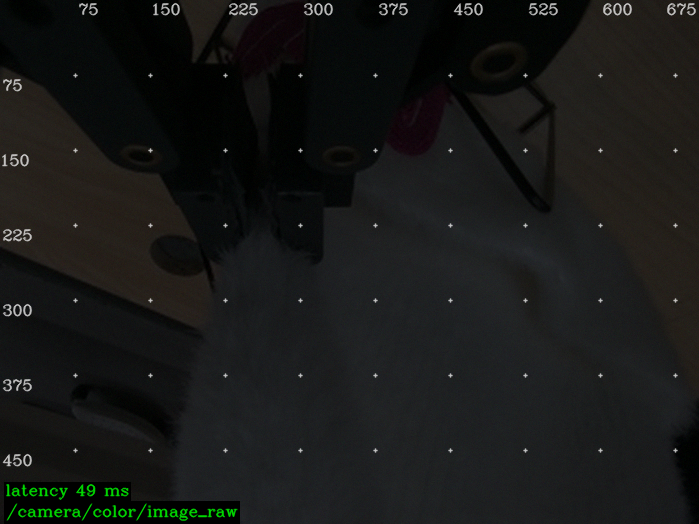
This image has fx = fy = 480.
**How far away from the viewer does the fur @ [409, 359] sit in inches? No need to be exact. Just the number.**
5

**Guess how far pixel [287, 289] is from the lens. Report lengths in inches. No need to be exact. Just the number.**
4

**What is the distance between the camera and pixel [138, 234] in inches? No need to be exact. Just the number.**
15

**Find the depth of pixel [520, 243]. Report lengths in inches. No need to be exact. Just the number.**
7

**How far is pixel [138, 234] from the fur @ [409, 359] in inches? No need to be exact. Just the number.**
13

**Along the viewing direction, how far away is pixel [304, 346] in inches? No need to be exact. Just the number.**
4

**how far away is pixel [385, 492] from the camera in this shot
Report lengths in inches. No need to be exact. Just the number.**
4

